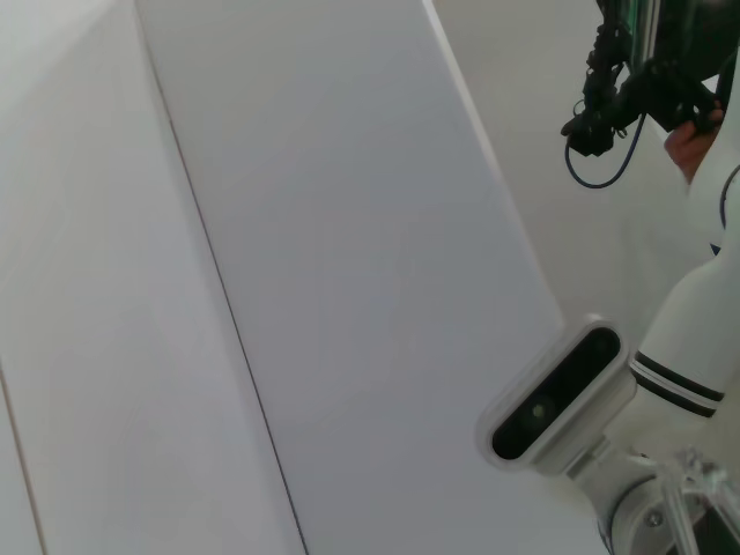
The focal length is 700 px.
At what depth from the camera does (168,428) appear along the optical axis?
703mm

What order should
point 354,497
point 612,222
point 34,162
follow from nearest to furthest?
point 34,162
point 354,497
point 612,222

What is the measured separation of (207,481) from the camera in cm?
72.8

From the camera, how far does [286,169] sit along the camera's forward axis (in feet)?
2.90

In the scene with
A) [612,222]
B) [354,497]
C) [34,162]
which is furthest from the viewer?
[612,222]

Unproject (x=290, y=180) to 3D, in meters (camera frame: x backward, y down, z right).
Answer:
(-0.879, -0.125, -0.089)

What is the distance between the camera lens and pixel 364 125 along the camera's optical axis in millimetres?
844

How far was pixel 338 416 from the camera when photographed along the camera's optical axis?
0.84m

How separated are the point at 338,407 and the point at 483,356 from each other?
0.19 meters

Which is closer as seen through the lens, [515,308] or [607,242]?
[515,308]

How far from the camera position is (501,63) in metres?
1.50

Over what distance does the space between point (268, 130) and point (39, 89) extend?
26.9 cm

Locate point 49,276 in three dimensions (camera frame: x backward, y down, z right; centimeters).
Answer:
(-63.3, -0.3, -27.9)

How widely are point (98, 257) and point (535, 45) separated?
1.09 metres

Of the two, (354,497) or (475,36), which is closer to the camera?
(354,497)

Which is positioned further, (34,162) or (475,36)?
(475,36)

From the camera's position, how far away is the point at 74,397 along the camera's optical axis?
60.6 centimetres

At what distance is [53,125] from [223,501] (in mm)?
425

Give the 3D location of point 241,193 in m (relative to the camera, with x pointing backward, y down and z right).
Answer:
(-0.905, -0.112, -0.156)

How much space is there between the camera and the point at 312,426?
0.85 m

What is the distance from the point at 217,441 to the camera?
0.77 meters

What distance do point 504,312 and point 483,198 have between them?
0.427 feet

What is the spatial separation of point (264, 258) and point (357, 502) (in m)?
0.32
